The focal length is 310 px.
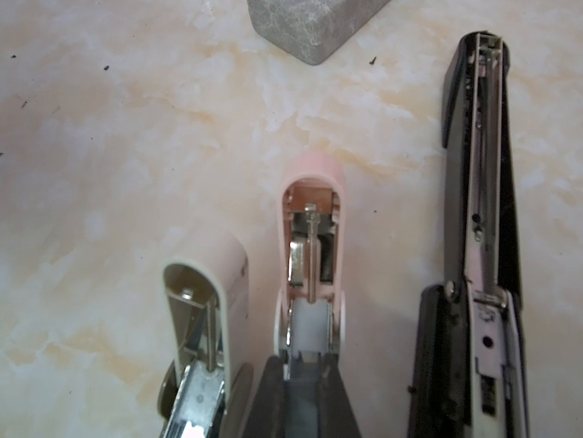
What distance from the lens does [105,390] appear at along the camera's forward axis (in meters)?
0.140

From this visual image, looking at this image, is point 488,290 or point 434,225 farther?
point 434,225

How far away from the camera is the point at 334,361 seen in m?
0.091

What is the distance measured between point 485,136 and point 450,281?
0.067 metres

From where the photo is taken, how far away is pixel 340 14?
0.606 feet

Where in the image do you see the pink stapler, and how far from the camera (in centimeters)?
[313, 188], 9.6 centimeters

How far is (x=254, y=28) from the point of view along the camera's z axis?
220mm

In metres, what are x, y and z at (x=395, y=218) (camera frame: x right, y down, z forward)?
(0.054, -0.001, 0.159)

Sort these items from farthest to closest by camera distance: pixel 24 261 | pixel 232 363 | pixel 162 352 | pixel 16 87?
pixel 16 87
pixel 24 261
pixel 162 352
pixel 232 363

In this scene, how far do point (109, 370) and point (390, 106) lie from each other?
19.7 cm

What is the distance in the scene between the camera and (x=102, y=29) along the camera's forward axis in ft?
0.786

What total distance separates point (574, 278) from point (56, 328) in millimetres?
243

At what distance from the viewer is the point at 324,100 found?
0.192 m

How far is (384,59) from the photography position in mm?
202

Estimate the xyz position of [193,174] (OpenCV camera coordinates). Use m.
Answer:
(-0.057, -0.024, 0.179)

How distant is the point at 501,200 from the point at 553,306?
2.03 inches

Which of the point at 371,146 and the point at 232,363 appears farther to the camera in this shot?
the point at 371,146

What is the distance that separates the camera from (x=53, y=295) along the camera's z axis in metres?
0.159
